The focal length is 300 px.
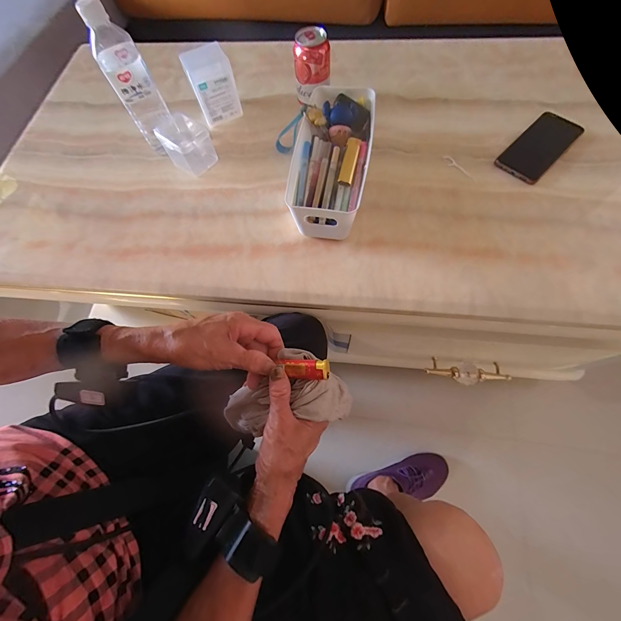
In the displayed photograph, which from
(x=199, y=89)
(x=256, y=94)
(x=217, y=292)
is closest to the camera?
(x=217, y=292)

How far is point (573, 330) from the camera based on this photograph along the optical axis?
1.471ft

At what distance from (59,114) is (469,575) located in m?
1.030

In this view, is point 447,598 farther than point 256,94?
No

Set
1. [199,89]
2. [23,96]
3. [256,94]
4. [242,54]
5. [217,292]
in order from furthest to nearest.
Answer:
[23,96], [242,54], [256,94], [199,89], [217,292]

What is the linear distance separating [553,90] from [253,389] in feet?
2.619

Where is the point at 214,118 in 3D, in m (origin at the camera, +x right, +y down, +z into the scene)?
(-0.187, -0.372, 0.575)

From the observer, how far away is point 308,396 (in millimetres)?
303

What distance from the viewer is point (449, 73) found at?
1.989 feet

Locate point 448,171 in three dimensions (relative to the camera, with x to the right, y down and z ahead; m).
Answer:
(0.240, -0.241, 0.516)

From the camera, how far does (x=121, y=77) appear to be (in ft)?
1.437

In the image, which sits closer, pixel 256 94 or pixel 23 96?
pixel 256 94

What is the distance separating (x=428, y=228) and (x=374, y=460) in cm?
56.9

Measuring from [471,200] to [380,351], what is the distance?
0.361 meters

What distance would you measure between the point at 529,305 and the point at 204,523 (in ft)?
1.540

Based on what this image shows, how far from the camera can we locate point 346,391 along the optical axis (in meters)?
0.350

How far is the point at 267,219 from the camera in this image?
1.627 feet

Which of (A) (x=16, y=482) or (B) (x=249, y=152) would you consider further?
(B) (x=249, y=152)

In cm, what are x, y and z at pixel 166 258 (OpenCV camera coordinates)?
(-23.3, -8.4, 48.1)

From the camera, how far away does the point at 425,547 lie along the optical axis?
29.4cm

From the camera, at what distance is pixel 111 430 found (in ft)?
1.116

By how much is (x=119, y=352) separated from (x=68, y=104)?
708 mm

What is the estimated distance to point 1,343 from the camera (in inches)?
10.53
